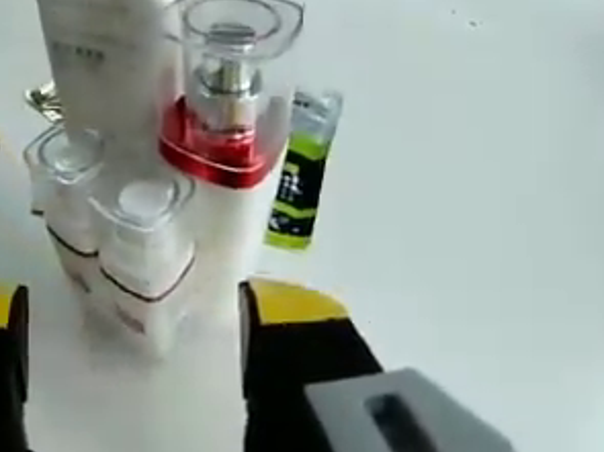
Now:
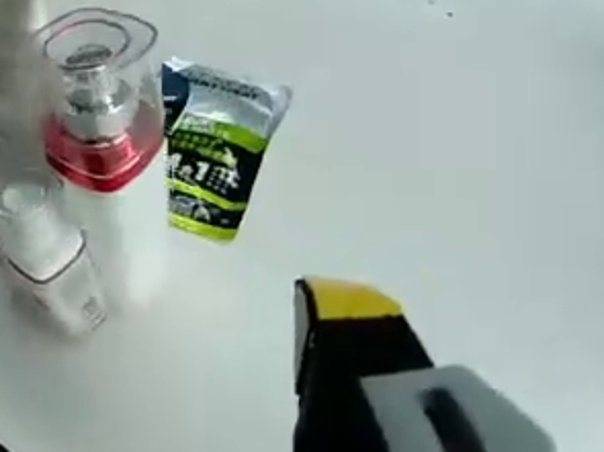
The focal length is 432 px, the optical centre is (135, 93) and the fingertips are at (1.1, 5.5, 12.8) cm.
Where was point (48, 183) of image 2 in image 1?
[175, 181]
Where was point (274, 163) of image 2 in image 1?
[335, 170]
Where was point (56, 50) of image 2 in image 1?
[196, 24]
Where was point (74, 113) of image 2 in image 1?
[214, 98]
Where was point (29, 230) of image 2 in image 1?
[151, 238]
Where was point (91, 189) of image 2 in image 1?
[223, 185]
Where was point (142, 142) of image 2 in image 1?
[273, 134]
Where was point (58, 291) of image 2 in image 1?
[166, 309]
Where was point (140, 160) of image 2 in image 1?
[272, 154]
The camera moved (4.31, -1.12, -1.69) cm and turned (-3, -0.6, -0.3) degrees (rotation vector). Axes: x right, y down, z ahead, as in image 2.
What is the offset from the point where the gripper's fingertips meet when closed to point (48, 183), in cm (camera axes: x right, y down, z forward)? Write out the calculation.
Same point in image 1: (175, 181)
Lens distortion: small
Without the rotation = (175, 181) rotated by (3, 0.6, 0.3) degrees = (179, 158)
Disparity in x = 179 - 48 = 131 px
Pixels from centre = 179 - 135 = 44 px
Depth = (focal length × move right - pixels from centre × move ahead) / disparity = (432 × 4.31 - 44 × (-1.69)) / 131 = (1861.92 - (-74.36)) / 131 = 1936.28 / 131 = 14.8 cm
Right of the camera = (x - centre x) × depth / focal length = (48 - 135) × 14.8 / 432 = -3.0 cm
Down from the camera = (y - centre y) × depth / focal length = (183 - 93) × 14.8 / 432 = 3.1 cm
From the fingertips = (right, down, depth) - fingertips = (-3.0, 3.1, 14.8) - (1.1, 5.5, 12.8) = (-4.1, -2.4, 2.0) cm
Would closing now pinch that exact spot? no
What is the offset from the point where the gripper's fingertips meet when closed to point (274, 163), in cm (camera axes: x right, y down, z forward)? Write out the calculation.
Same point in image 1: (335, 170)
Lens distortion: too large to triangulate
Depth by eye ≈ 29.2 cm
Right of the camera ≈ 9.8 cm
Down from the camera ≈ 4.9 cm
From the fingertips = (right, down, depth) - fingertips = (9.8, 4.9, 29.2) - (1.1, 5.5, 12.8) = (8.7, -0.6, 16.4) cm
Would closing now pinch that exact spot? no
